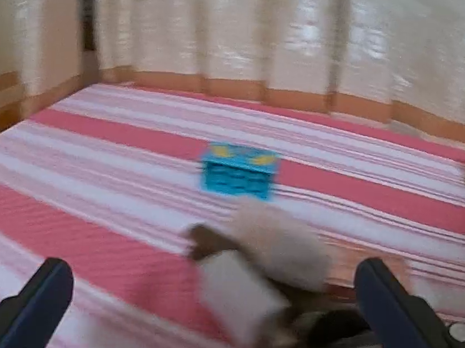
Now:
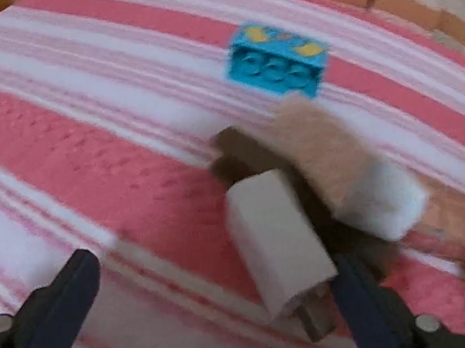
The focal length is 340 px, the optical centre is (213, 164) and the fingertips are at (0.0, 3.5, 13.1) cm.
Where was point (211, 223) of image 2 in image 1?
[188, 290]
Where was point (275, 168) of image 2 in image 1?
[226, 248]
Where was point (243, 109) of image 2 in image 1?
[211, 210]
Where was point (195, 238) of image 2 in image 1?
[175, 301]
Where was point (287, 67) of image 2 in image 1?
[247, 176]
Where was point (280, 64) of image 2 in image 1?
[242, 174]
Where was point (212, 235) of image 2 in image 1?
[188, 298]
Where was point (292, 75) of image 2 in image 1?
[251, 181]
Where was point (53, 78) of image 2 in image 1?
[62, 185]
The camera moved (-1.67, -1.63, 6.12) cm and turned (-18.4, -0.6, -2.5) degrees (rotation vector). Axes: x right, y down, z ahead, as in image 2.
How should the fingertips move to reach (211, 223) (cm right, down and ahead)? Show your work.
Same point in image 1: (188, 290)
Lens distortion: too large to triangulate
Depth by eye ≈ 15.2 cm
Right of the camera = (x - centre x) × depth / focal length = (211 - 213) × 15.2 / 340 = -0.1 cm
Down from the camera = (y - centre y) × depth / focal length = (223 - 164) × 15.2 / 340 = 2.6 cm
Offset = (right, down, depth) - fingertips = (-0.1, 2.6, 15.2) - (0.0, 3.5, 13.1) = (-0.1, -0.9, 2.1) cm
Between the fingers? no
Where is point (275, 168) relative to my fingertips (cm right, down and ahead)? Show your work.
Same point in image 1: (226, 248)
Lens distortion: small
Without the rotation = (226, 248) rotated by (18.4, 0.6, 2.5) degrees = (228, 138)
Disparity in x = 228 - 275 = -47 px
Pixels from centre = 228 - 213 = 15 px
Depth = (focal length × move right - pixels from centre × move ahead) / disparity = (340 × (-1.67) - 15 × 6.12) / (-47) = (-567.8 - 91.8) / (-47) = -659.6 / (-47) = 14.0 cm
Right of the camera = (x - centre x) × depth / focal length = (275 - 213) × 14.0 / 340 = 2.6 cm
Down from the camera = (y - centre y) × depth / focal length = (168 - 164) × 14.0 / 340 = 0.2 cm
Offset = (right, down, depth) - fingertips = (2.6, 0.2, 14.0) - (0.0, 3.5, 13.1) = (2.6, -3.3, 0.9) cm
Between the fingers? no
